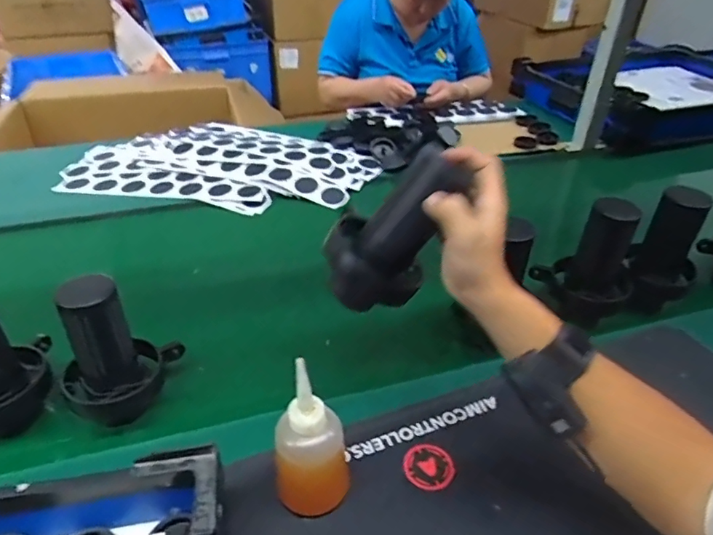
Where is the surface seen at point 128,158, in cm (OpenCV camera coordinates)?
(-47.9, -22.8, 105.6)

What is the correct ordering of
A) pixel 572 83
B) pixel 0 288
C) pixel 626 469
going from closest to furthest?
1. pixel 626 469
2. pixel 0 288
3. pixel 572 83

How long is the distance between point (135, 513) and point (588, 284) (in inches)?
23.62

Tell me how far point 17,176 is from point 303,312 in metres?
0.758

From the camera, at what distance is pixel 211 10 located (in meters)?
2.054

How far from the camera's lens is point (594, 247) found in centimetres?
63.8

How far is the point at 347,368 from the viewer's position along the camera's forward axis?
64.5 cm

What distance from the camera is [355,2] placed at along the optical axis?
1.281 metres

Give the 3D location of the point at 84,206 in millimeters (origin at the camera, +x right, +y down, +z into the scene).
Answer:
(-511, -116, 945)

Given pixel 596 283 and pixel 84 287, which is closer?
pixel 84 287

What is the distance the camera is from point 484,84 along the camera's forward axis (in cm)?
139.5

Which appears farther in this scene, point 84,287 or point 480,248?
point 84,287

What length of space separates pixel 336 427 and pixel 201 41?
2129 mm

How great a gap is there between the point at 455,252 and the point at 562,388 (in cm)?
13.3

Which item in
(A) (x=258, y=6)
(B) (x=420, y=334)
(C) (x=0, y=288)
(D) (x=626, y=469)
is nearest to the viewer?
(D) (x=626, y=469)

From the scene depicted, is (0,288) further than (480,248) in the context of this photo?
Yes

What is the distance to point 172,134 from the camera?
1.146 m

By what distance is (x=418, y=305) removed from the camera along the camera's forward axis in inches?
24.40

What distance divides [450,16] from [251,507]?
1.250m

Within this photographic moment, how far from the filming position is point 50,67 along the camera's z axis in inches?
82.13

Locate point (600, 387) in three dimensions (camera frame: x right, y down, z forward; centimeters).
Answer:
(19.4, 9.5, 40.0)

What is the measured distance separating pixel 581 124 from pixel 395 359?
75.1cm

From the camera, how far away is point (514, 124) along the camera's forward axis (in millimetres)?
1200
